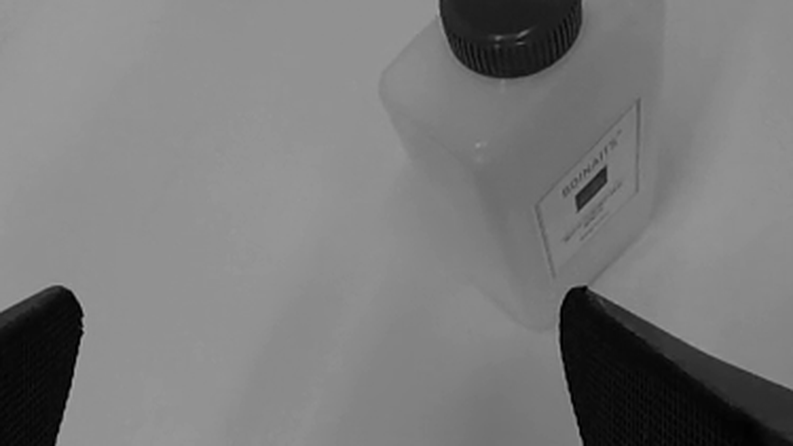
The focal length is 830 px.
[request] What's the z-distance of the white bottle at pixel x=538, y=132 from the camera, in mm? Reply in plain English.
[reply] The white bottle at pixel x=538, y=132 sits about 218 mm away.
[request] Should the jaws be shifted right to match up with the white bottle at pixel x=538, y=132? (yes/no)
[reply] Yes
